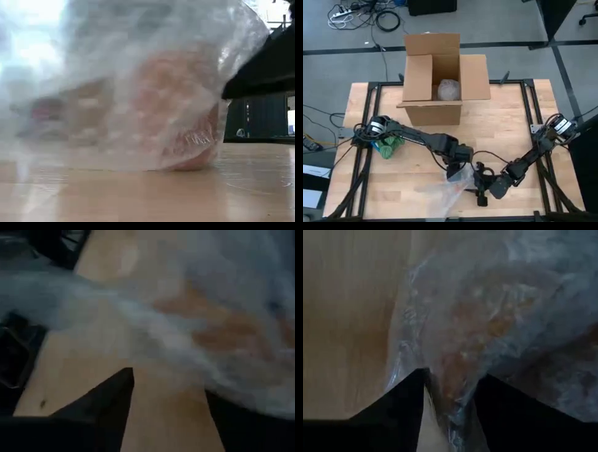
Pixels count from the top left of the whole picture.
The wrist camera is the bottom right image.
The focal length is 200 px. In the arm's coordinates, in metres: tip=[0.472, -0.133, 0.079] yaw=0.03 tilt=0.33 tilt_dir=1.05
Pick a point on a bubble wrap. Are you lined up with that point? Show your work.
Bubble wrap: at (447, 392)
Spot straight below the gripper: (447, 377)
Error right in the picture ~ -0.002 m
Error up in the picture ~ -0.006 m
Picture right, in the arm's axes = (cos(yaw), sin(yaw)) = (cos(0.03), sin(0.03)) = (1.000, 0.030)
Picture up, in the arm's axes = (-sin(yaw), cos(yaw)) = (-0.030, 1.000)
Move = error right * picture right + error up * picture up = -0.002 * (1.000, 0.030) + (-0.006) * (-0.030, 1.000) = (-0.002, -0.006) m
New position = tip + move = (0.472, -0.133) + (-0.002, -0.006) = (0.470, -0.139) m
Distance to move = sqrt((-0.002)**2 + (-0.006)**2) = 0.006 m
Lined up (within 0.02 m)? 0.006 < 0.02, so yes
